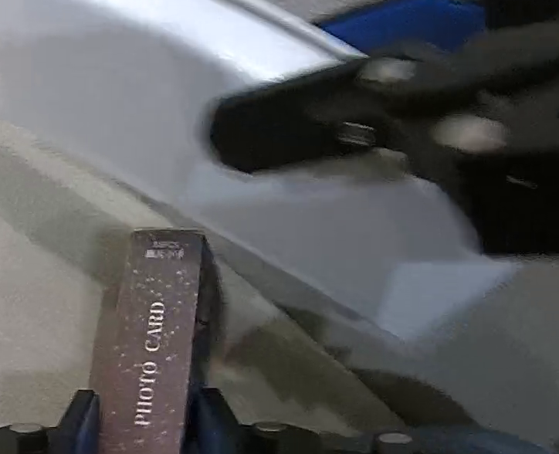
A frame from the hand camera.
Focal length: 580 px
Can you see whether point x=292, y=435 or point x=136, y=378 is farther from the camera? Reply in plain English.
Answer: Point x=136, y=378.
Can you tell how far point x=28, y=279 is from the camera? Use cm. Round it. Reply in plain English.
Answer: Around 17 cm.
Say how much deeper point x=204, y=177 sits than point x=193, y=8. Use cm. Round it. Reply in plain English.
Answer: 3 cm farther.
